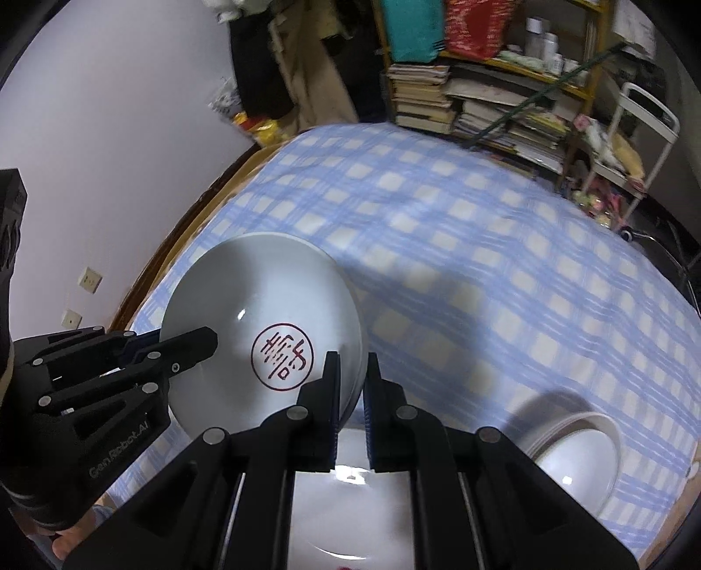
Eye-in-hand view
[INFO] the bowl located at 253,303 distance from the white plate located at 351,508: 20.1cm.
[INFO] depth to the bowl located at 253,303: 15.9cm.
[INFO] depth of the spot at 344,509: 18.7cm.
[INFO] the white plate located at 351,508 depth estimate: 18.6cm.
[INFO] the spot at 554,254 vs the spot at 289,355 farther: The spot at 554,254.
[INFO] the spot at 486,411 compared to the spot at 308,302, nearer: The spot at 308,302.
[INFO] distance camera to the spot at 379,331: 25.3cm.
